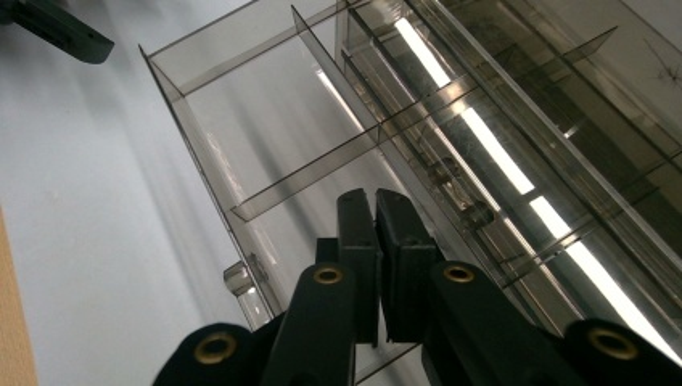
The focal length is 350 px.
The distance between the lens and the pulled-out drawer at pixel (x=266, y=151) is 0.224 metres.
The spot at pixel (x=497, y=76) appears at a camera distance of 0.120 metres.
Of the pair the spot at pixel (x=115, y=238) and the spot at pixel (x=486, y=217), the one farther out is the spot at pixel (x=115, y=238).
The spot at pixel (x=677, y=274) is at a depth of 0.095 metres.
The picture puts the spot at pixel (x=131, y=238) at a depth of 0.202 metres.
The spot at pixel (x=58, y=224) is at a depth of 0.204 metres.
